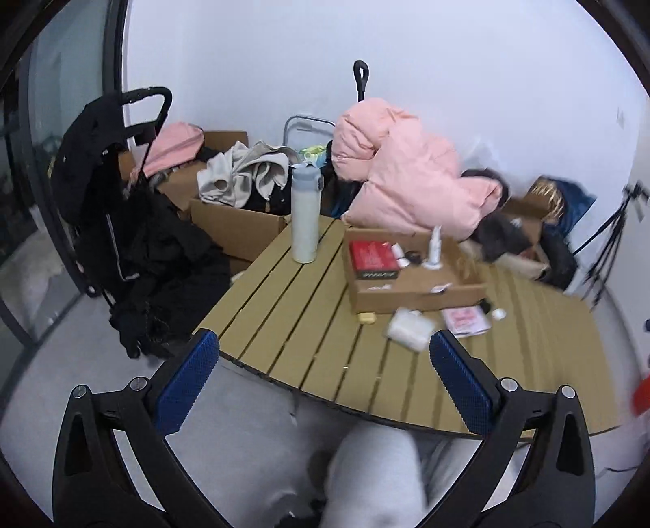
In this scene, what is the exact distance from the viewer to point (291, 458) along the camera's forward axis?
59.6 centimetres

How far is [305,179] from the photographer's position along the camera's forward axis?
0.46 meters

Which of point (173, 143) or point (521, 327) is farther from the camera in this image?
point (173, 143)

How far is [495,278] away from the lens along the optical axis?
0.59 meters

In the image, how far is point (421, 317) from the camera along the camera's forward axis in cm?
43.3

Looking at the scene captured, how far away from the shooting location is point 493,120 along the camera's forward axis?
77.7 cm

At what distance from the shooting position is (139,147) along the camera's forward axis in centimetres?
98.3

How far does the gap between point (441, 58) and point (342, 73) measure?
450 mm

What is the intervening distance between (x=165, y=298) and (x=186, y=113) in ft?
4.01

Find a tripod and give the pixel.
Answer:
(609,243)

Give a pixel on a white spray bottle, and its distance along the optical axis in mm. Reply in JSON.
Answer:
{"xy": [434, 250], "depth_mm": 597}

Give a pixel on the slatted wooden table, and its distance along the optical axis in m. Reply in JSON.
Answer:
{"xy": [308, 349], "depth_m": 0.415}

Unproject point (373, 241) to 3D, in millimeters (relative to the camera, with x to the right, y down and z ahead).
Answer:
(127, -42, 612)

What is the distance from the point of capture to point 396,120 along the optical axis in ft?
2.31

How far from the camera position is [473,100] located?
76.6 cm

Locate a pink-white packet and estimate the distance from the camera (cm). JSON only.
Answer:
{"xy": [465, 319], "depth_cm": 45.6}

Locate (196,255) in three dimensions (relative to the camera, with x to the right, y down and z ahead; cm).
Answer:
(-38.6, -1.0, 70.0)

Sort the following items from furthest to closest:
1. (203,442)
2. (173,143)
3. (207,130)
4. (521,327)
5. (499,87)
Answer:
(207,130), (173,143), (499,87), (203,442), (521,327)

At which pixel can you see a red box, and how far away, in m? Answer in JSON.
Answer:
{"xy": [373, 258], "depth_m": 0.563}

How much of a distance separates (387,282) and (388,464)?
38.3cm

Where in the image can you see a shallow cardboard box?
[410, 286]

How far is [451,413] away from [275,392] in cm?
63.1
